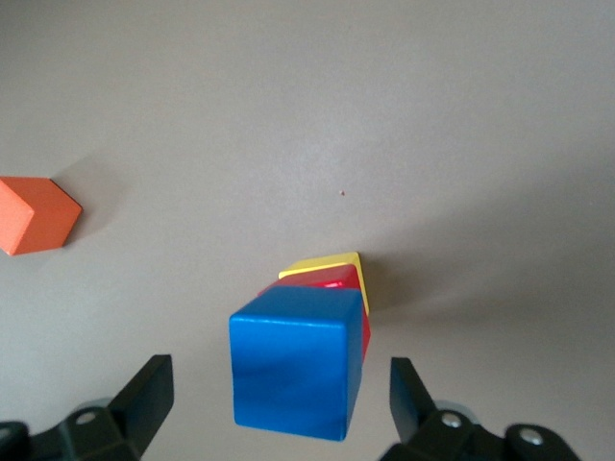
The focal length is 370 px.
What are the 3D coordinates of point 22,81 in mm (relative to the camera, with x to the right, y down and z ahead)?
(-273, -143, 350)

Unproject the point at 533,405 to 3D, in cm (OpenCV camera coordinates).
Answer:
(16.3, 12.7, 26.8)

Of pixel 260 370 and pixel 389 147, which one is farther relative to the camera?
pixel 389 147

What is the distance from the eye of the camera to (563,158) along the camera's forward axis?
0.813 feet

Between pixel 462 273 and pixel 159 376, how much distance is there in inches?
8.48

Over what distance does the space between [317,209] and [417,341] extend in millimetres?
127

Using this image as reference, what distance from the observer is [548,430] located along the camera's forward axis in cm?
9.8

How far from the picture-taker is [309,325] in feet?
0.47

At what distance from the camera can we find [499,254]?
26.4cm

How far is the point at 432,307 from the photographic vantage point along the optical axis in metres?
0.28

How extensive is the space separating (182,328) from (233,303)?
58mm

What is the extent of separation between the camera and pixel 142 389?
0.12 m

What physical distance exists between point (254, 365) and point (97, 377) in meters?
0.29

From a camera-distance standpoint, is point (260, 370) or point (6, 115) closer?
point (260, 370)

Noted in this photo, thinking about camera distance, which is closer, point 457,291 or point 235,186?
point 457,291

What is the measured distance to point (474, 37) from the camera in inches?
9.99

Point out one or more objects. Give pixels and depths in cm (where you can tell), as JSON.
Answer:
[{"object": "bright blue plain cube", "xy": [296, 362], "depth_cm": 14.7}, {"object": "bright yellow plain cube", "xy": [325, 264]}]

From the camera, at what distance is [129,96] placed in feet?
1.06
